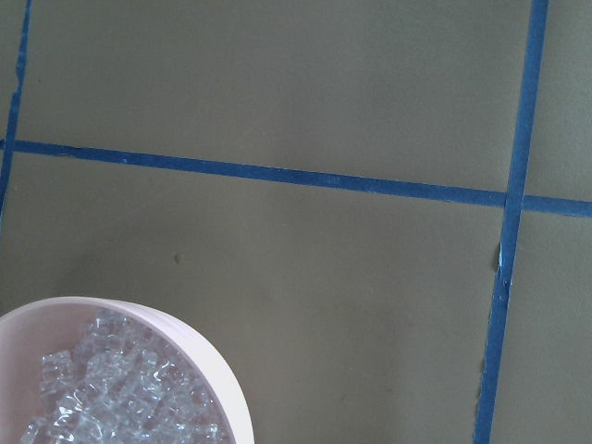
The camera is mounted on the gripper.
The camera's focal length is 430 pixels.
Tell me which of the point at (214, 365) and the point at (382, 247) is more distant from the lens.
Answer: point at (382, 247)
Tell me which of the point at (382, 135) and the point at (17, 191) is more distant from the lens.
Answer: point at (17, 191)
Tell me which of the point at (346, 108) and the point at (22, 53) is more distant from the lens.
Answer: point at (22, 53)
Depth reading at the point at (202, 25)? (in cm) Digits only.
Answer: 33.4
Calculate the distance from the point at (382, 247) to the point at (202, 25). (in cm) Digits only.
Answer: 22.0
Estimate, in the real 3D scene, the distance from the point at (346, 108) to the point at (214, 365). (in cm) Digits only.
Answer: 19.4
